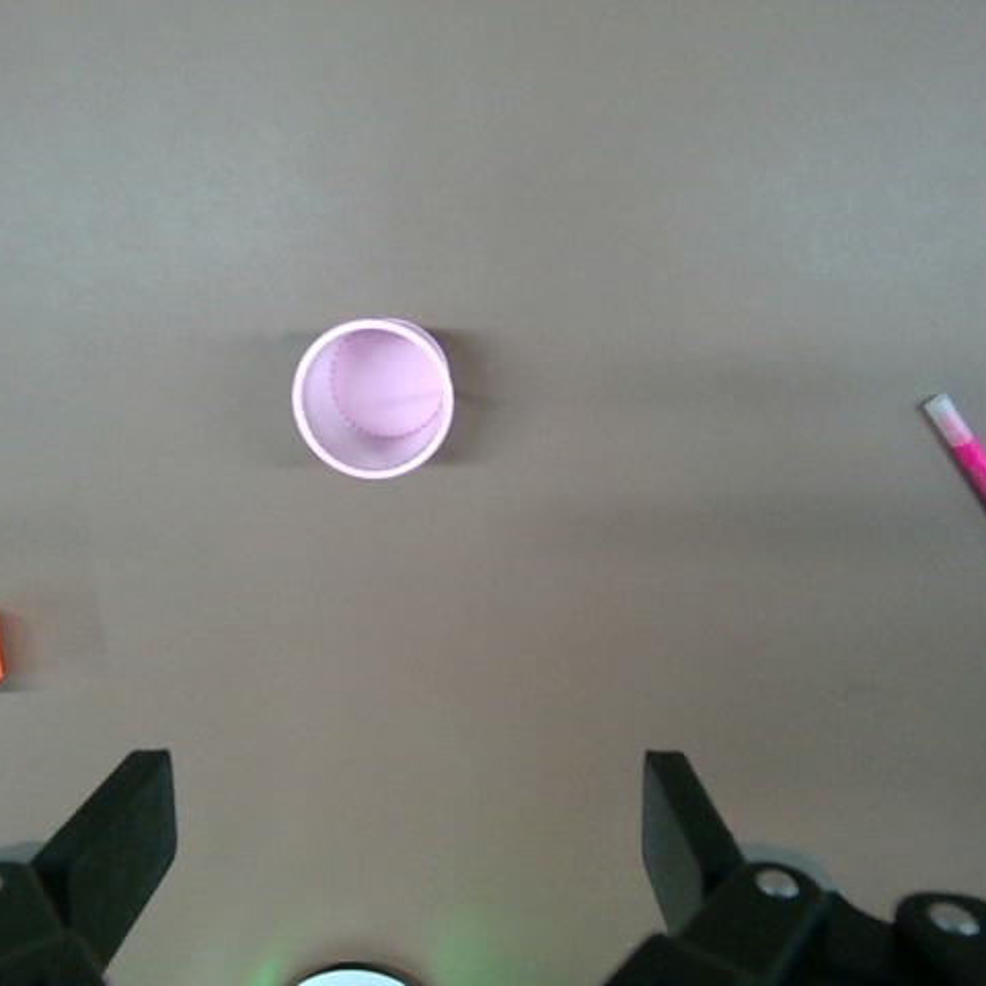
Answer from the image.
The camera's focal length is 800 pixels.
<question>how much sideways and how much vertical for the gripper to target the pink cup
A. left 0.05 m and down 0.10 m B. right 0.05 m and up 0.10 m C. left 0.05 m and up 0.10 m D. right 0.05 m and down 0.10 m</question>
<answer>C. left 0.05 m and up 0.10 m</answer>
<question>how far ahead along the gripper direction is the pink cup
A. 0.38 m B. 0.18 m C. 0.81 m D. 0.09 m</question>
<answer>A. 0.38 m</answer>
